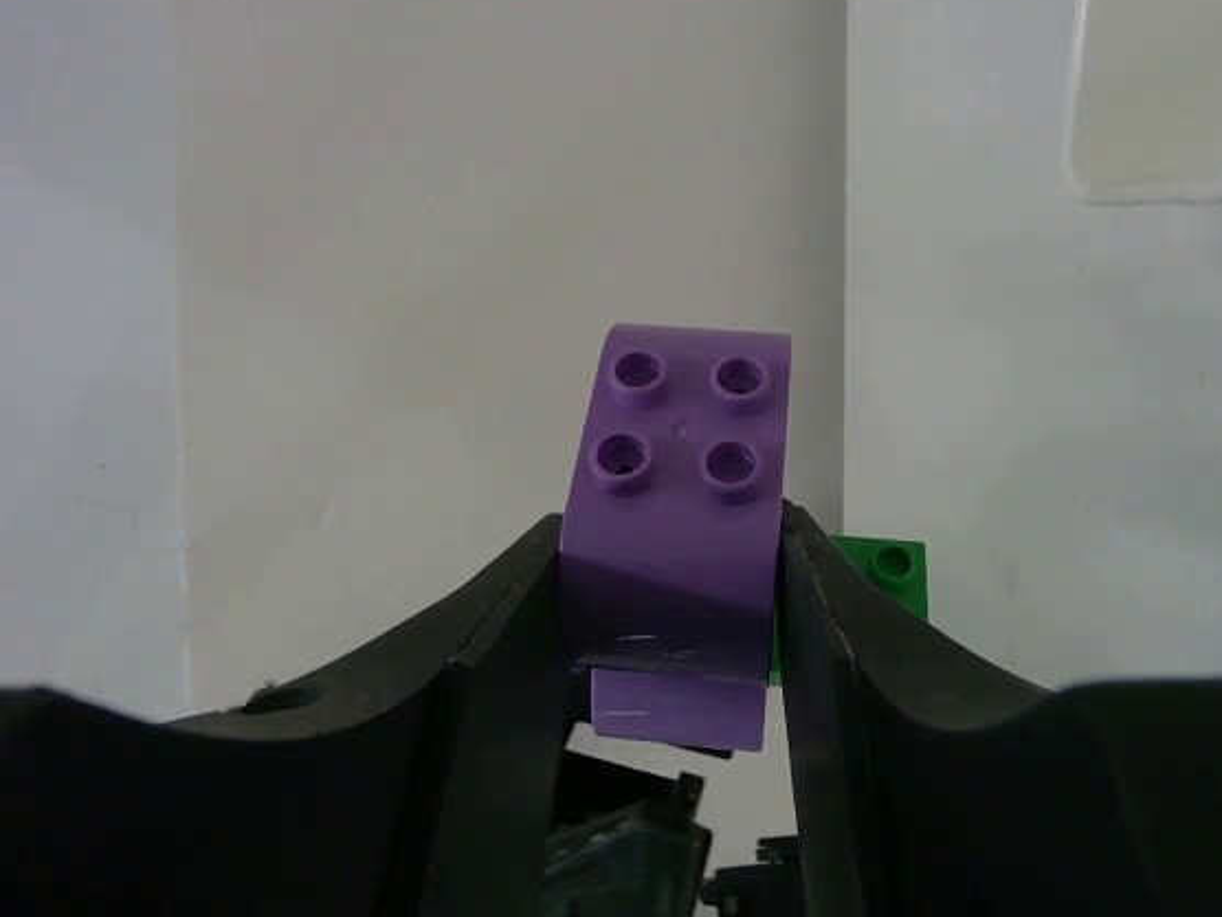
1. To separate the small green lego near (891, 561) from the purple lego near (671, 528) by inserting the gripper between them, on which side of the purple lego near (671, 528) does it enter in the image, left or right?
right
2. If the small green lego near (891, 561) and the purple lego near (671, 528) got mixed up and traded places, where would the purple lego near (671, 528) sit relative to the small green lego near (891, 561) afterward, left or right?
right
